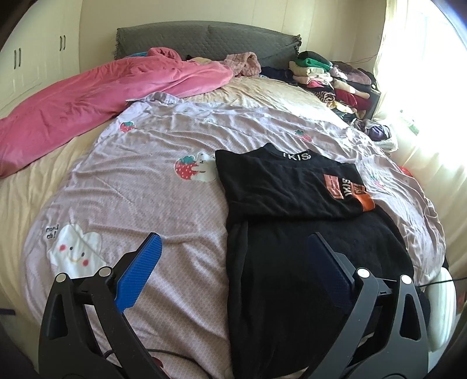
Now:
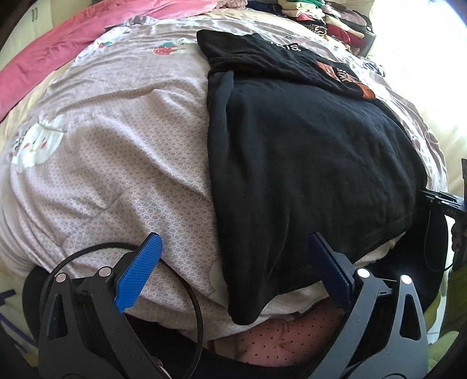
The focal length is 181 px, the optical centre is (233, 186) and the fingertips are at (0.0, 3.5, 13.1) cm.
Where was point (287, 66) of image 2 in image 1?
[294, 205]
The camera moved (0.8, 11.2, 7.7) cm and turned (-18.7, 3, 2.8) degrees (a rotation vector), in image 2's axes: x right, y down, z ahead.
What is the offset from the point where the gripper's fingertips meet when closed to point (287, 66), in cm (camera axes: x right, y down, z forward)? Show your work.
In image 1: (294, 205)
Lens distortion: too large to triangulate
Depth ≈ 22.0 cm
Right of the camera ≈ 8.1 cm
Down from the camera ≈ -18.1 cm
From the fingertips = (right, down, depth) − fingertips = (8.1, -18.1, 22.0) − (0.0, 3.5, 13.1) = (8.1, -21.6, 8.9) cm
Between the fingers? no
